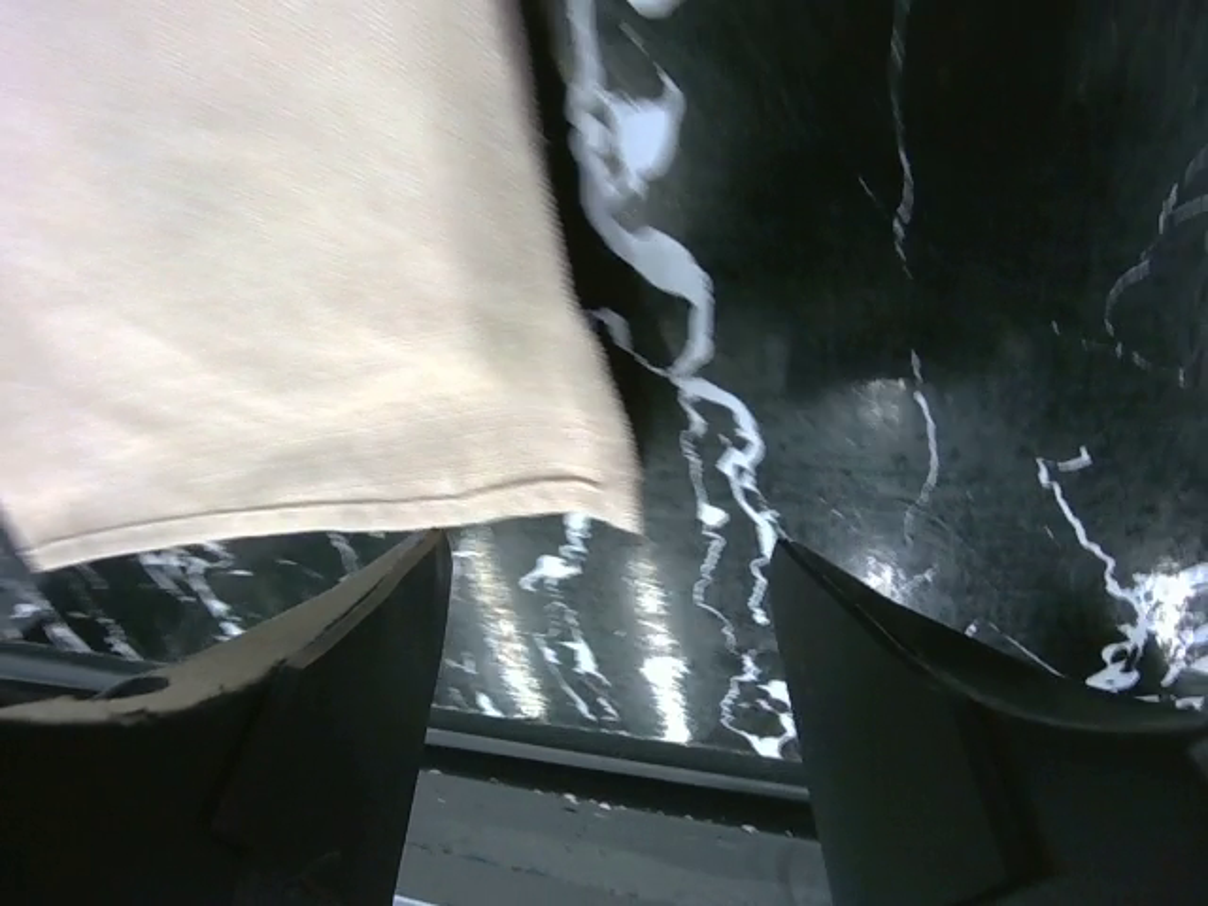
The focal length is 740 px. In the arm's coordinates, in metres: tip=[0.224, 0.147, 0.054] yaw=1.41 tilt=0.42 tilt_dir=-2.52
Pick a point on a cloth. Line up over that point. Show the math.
Cloth: pixel (291, 312)
Spot straight below the gripper: (665, 430)
Gap right in the picture ≈ -0.104 m
Gap up in the picture ≈ 0.023 m
Picture right, in the arm's axes = (cos(yaw), sin(yaw)) = (cos(1.41), sin(1.41)) = (0.160, 0.987)
Picture up, in the arm's axes = (-sin(yaw), cos(yaw)) = (-0.987, 0.160)
Move = gap right × picture right + gap up × picture up = -0.104 × (0.160, 0.987) + 0.023 × (-0.987, 0.160) = (-0.039, -0.099) m
New position = tip + move = (0.224, 0.147) + (-0.039, -0.099) = (0.185, 0.048) m
Length of the move = √((-0.039)² + (-0.099)²) = 0.106 m
Lined up to begin with (within 0.02 m)? 0.106 ≥ 0.02, so no
